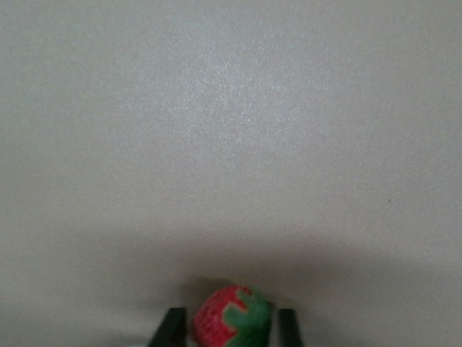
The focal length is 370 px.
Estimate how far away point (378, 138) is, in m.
0.157
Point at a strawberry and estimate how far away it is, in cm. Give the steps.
Location: (223, 329)
Opposite edges: (192, 321), (271, 330)
Span in pixels = sqrt((271 - 192)**2 + (330 - 321)**2) = 80 px
Physical span ~ 3.0 cm
Distance = focal length * physical span / span in pixels = 370 * 3.0 / 80 = 13.9 cm
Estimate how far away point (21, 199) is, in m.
0.157
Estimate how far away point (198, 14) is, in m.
0.155
